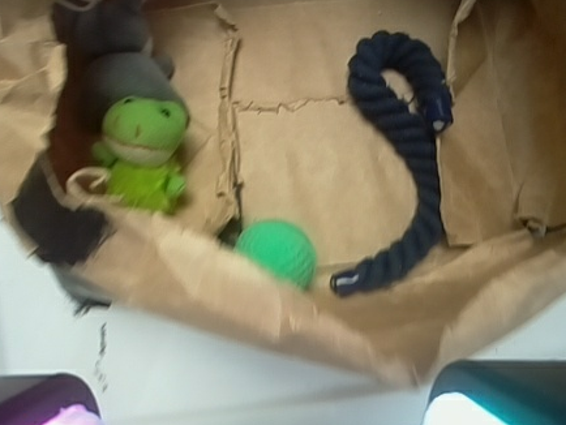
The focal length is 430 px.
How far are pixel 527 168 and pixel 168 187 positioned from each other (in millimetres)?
195

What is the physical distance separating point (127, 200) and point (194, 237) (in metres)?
0.100

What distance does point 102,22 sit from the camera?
201 mm

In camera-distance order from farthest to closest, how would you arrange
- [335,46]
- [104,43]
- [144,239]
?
[335,46], [104,43], [144,239]

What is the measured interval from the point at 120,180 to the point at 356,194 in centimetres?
12.3

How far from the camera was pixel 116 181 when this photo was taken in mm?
201

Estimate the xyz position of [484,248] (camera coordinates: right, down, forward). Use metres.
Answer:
(0.107, 0.019, 0.231)

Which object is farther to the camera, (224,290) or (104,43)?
(104,43)

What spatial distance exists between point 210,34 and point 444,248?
6.85 inches

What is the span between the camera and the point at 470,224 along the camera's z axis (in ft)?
0.778

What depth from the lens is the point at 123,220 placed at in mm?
112

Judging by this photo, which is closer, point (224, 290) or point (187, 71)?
point (224, 290)

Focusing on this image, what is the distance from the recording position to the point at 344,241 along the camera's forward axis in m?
0.235

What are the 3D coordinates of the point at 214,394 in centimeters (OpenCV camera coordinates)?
(-3.6, 9.8, 22.3)

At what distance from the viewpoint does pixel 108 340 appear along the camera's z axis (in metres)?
0.222

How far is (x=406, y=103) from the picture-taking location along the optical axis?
0.814 ft

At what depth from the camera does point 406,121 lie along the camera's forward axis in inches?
9.11

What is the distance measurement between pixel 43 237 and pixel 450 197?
0.650 feet

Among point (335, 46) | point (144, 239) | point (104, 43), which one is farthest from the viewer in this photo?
point (335, 46)

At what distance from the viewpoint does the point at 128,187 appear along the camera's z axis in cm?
20.1

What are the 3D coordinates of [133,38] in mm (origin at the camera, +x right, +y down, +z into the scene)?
(-72, -85, 208)

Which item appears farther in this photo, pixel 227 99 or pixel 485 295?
pixel 227 99

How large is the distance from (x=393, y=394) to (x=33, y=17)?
24.0 centimetres
